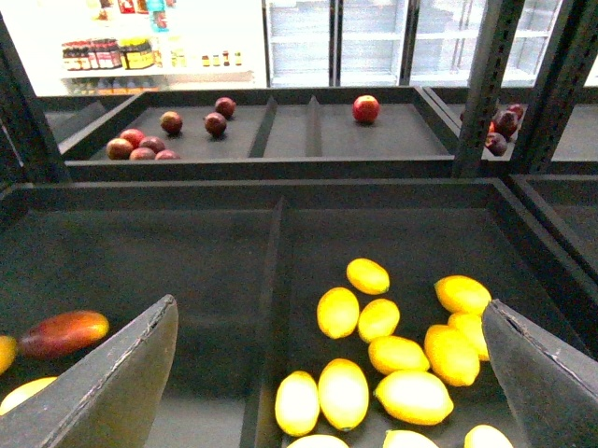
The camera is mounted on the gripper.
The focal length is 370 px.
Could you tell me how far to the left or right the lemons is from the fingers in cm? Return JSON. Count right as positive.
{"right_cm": 4.7}
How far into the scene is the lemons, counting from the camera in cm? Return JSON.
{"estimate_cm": 47.3}
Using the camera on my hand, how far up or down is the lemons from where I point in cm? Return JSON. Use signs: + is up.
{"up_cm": -35.0}
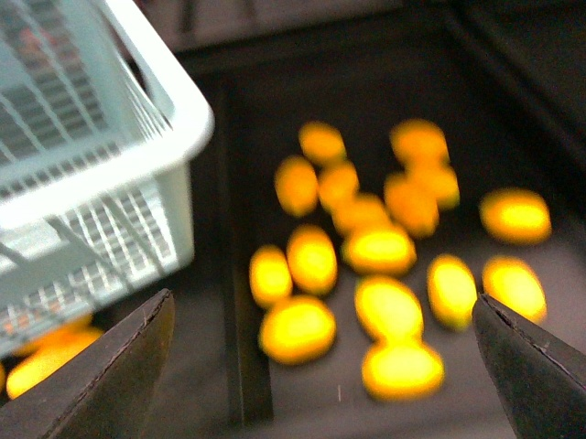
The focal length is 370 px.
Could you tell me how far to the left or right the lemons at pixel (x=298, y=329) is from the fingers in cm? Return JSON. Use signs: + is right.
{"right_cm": -0.2}
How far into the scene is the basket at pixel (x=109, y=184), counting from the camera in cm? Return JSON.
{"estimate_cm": 17.3}
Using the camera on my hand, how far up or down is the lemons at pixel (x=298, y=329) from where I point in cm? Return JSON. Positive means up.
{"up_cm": -24.8}
